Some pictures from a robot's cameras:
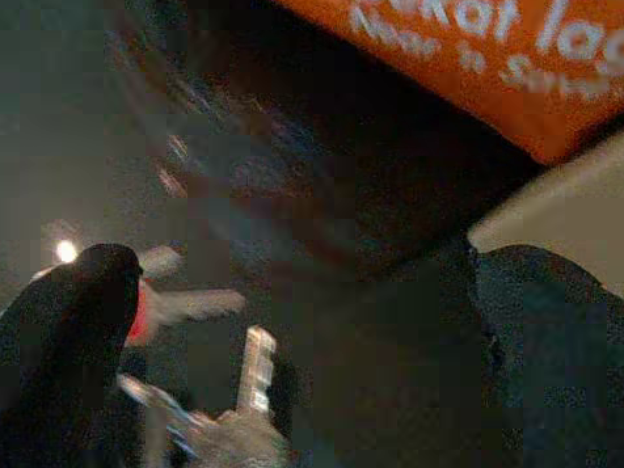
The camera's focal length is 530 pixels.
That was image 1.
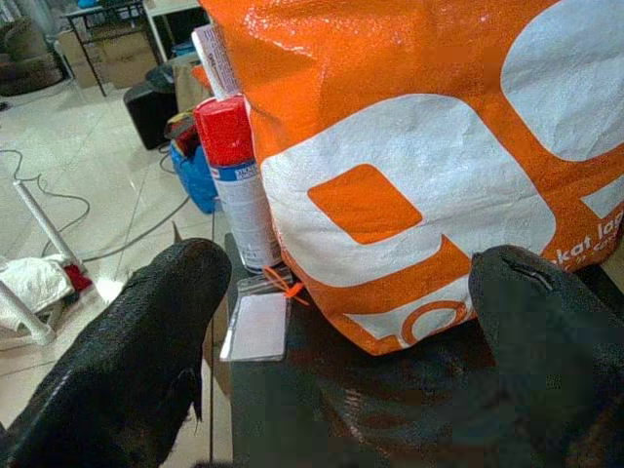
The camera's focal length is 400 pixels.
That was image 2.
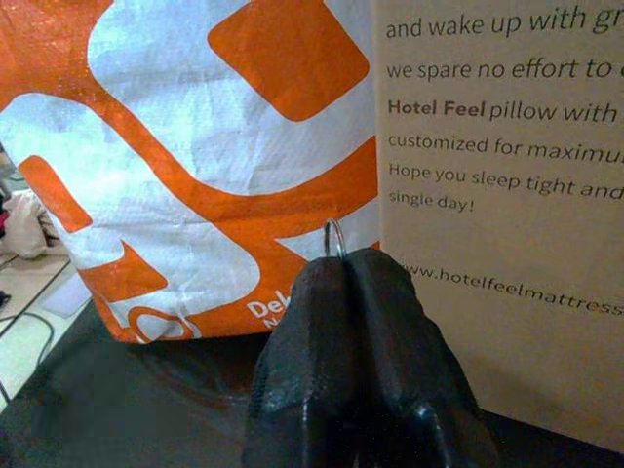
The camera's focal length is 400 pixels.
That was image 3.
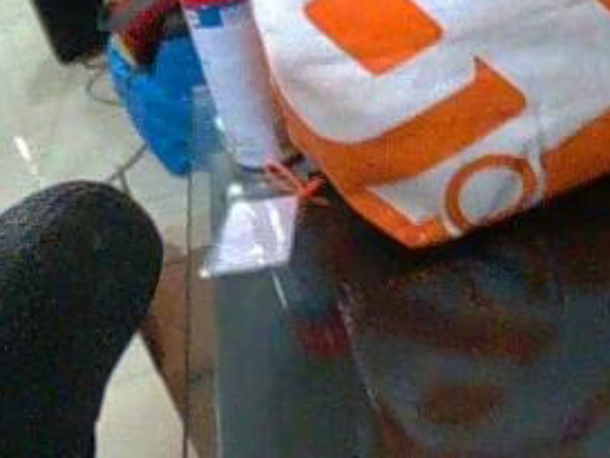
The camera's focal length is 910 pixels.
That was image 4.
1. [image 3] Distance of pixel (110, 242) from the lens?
267 mm
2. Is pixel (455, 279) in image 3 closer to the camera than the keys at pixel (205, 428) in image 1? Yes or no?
No
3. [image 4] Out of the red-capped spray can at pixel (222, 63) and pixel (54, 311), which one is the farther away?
The red-capped spray can at pixel (222, 63)
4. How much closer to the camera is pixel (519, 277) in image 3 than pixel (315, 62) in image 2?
50 mm
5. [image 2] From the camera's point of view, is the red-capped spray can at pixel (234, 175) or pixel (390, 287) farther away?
The red-capped spray can at pixel (234, 175)
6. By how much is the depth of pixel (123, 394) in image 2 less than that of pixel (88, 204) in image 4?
32 mm
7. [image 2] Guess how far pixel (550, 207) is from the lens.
284 mm
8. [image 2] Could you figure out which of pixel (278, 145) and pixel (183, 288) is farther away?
Pixel (278, 145)
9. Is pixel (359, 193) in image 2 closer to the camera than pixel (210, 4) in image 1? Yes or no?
No
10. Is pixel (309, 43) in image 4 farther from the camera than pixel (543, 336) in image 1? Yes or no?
Yes
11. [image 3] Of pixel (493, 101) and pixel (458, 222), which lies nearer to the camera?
Pixel (493, 101)
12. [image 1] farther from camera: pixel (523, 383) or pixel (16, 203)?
Pixel (16, 203)
